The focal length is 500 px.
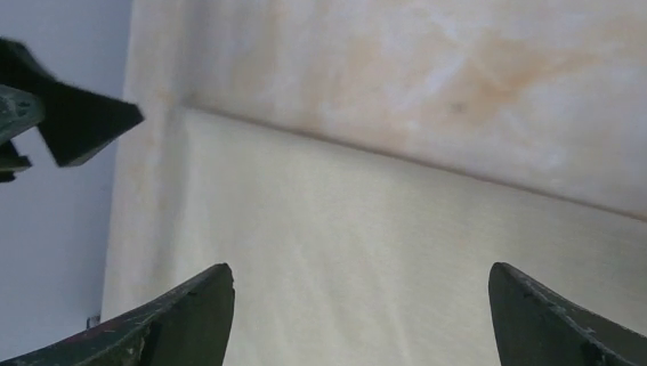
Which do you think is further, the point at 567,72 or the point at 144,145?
the point at 144,145

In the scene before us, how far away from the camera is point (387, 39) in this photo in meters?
0.247

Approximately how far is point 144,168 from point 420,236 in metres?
0.435

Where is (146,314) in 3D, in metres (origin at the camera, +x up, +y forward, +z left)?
(-0.027, 0.103, 0.036)

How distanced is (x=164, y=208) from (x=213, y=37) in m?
0.184

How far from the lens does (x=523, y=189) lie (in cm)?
18.0

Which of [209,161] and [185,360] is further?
[209,161]

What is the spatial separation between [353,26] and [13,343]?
0.732 metres

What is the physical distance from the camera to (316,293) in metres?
0.288

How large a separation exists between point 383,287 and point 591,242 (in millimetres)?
108

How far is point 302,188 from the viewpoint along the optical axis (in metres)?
0.304

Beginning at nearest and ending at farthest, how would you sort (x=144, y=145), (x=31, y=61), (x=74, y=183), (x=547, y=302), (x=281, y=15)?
(x=547, y=302) < (x=281, y=15) < (x=31, y=61) < (x=144, y=145) < (x=74, y=183)

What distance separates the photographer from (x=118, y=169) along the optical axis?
674 millimetres

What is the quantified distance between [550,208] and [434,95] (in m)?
0.077

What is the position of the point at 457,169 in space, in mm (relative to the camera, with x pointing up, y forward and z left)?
(6, 207, -57)

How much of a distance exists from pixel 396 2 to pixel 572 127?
116 millimetres

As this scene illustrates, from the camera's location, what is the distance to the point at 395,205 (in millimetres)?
236

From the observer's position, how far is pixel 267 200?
0.341 meters

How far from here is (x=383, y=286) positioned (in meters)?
0.240

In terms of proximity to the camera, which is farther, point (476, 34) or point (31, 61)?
point (31, 61)

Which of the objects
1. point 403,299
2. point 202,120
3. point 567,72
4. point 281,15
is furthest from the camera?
point 202,120

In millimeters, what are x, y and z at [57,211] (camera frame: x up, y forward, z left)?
(-40, 716, 365)

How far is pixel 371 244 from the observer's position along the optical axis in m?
0.249
